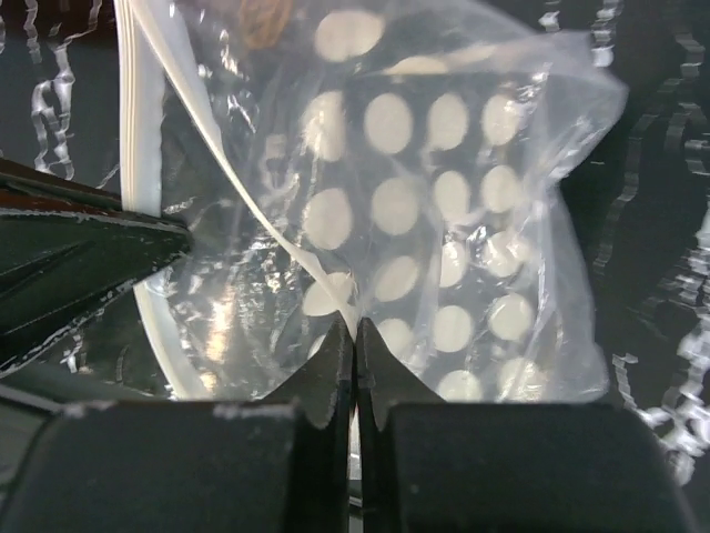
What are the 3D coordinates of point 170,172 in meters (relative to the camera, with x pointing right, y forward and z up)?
(-0.130, 0.296, 0.067)

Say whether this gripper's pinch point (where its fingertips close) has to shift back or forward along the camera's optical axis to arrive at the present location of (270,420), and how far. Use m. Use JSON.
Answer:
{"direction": "back", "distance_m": 0.115}

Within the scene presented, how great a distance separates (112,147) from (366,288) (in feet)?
0.657

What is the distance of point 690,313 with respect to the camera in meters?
0.283

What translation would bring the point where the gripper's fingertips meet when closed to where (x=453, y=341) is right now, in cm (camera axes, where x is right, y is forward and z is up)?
(6.5, 14.2, -2.8)

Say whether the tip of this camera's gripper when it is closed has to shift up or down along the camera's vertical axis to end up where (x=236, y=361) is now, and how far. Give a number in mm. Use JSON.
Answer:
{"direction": "down", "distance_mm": 44}

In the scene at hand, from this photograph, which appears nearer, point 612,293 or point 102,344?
point 612,293

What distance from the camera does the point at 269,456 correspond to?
0.033 metres

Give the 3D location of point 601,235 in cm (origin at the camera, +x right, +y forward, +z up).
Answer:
(15.9, 28.2, 2.3)

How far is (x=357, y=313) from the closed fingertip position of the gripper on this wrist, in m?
0.145

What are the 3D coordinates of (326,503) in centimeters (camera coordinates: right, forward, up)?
(-0.5, 6.2, -3.4)

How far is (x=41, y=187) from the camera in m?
0.135

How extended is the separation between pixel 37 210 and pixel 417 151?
0.709ft

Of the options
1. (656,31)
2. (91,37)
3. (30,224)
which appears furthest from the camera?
(91,37)

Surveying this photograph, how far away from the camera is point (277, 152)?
0.290m

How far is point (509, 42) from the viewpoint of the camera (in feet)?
0.906

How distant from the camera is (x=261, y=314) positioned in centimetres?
30.0

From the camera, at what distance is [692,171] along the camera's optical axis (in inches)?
10.86

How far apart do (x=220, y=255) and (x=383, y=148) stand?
0.132 meters

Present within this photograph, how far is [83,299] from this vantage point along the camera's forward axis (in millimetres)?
151

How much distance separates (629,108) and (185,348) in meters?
0.337

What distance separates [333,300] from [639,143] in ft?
0.732

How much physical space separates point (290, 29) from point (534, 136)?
0.174 meters

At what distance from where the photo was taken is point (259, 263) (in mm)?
297

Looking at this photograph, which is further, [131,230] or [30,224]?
[131,230]

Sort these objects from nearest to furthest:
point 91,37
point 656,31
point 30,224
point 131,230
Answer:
point 30,224 < point 131,230 < point 656,31 < point 91,37

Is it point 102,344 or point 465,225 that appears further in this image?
point 102,344
